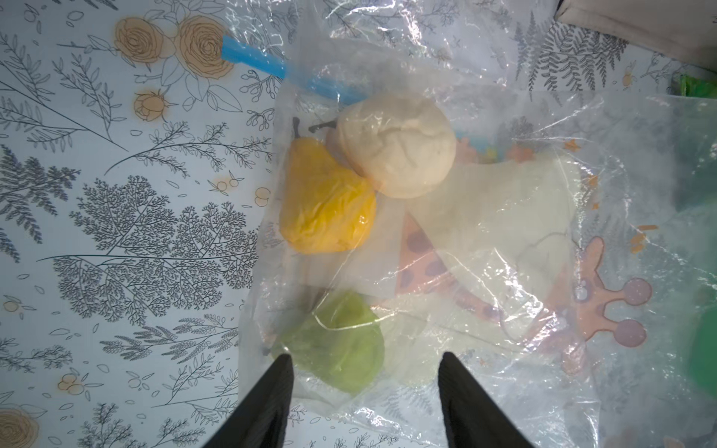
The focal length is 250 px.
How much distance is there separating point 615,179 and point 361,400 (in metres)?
0.39

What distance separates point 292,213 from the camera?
17.1cm

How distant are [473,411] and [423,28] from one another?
260mm

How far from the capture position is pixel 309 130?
21.0 centimetres

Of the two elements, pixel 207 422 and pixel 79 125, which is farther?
pixel 207 422

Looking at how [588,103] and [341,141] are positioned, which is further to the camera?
[588,103]

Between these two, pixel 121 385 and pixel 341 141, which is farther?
pixel 121 385

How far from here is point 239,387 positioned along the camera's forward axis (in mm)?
229

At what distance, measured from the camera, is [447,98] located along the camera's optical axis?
0.780ft

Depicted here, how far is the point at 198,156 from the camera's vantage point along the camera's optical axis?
0.631 ft

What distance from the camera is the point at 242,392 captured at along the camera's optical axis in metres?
0.23

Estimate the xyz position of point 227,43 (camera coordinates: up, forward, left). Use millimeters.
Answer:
(124, 186, 100)

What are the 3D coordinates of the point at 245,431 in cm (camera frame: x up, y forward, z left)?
(-4.8, 6.1, 2.8)

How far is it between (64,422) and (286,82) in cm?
30.4

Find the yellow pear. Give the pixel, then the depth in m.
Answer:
(326, 202), 0.167 m

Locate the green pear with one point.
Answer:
(337, 341)

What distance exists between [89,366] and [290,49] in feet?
0.92

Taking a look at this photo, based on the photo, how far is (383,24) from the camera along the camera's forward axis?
0.698 ft

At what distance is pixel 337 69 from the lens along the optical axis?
20.9 cm
